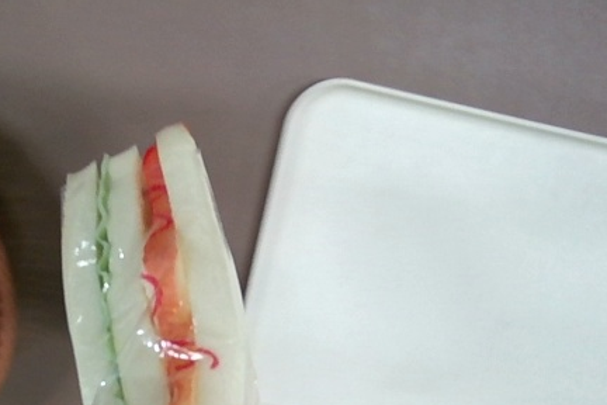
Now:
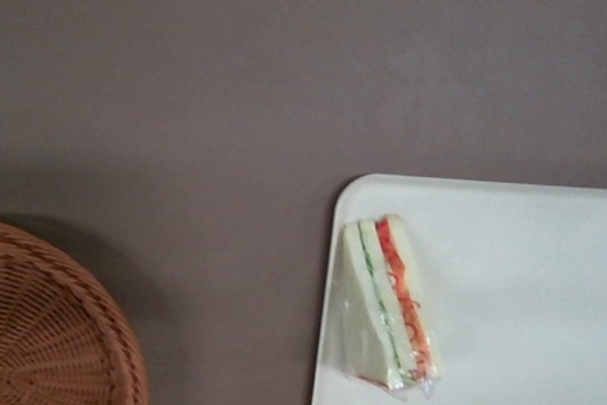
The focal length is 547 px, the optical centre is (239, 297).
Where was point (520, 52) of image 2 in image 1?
out of view
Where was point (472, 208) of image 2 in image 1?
[474, 147]
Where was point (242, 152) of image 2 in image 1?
[173, 21]
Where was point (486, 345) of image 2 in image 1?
[463, 330]
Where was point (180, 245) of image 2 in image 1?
[84, 138]
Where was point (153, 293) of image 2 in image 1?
[48, 196]
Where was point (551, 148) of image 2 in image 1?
[598, 77]
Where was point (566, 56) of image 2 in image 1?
out of view
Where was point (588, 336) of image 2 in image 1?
[596, 341]
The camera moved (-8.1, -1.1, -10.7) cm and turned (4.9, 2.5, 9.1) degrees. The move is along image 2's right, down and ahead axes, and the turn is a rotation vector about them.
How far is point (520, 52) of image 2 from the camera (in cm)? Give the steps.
In image 1: out of view, so can't triangulate
Estimated depth: about 43.4 cm
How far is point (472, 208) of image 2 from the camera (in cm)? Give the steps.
In image 1: (474, 147)
Lens distortion: small
Without the rotation = (474, 147) rotated by (-4.9, -2.5, -9.1) degrees = (420, 166)
Disparity in x = 420 - 472 = -52 px
Pixels from centre = 420 - 239 = 181 px
Depth = (focal length * move right - pixels from centre * move ahead) / disparity = (547 * (-8.1) - 181 * (-10.7)) / (-52) = (-4430.7 - (-1936.7)) / (-52) = -2494 / (-52) = 48.0 cm
